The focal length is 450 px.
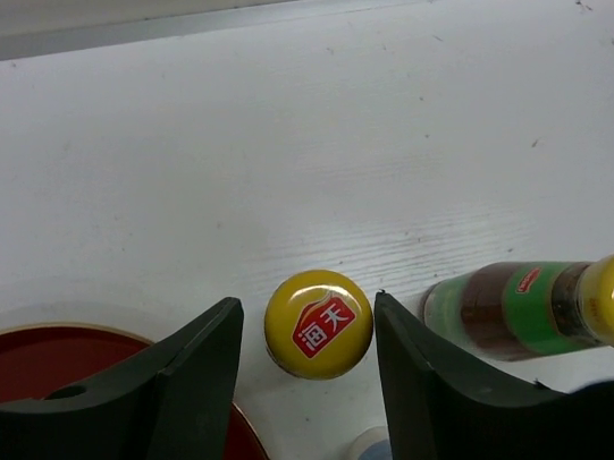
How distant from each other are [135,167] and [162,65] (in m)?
0.087

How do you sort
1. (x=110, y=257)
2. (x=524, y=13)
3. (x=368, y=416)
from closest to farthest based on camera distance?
(x=368, y=416), (x=110, y=257), (x=524, y=13)

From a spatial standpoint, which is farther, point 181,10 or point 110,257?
point 181,10

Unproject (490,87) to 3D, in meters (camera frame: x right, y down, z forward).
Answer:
(0.150, -0.116, 0.363)

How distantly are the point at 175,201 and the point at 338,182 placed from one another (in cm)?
12.3

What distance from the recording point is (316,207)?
0.337m

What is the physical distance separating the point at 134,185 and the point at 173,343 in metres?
0.265

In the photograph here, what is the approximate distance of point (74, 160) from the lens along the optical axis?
1.126 feet

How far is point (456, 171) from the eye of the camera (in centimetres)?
34.6

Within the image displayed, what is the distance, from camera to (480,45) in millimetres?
372

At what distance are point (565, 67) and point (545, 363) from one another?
24.4 centimetres

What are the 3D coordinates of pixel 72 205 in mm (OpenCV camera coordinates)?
(-174, -18, 335)

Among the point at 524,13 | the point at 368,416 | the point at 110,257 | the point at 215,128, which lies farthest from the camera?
the point at 524,13

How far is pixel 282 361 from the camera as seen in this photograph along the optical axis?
0.133 m

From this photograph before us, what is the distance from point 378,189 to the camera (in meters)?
0.341

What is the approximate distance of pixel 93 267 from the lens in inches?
12.78

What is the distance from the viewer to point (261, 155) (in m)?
0.346

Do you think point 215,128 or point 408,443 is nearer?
point 408,443

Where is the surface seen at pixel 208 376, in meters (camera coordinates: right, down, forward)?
(-0.023, 0.035, 0.105)

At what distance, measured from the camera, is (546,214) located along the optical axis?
339mm

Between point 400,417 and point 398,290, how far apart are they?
226 millimetres

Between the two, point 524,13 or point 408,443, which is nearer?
point 408,443
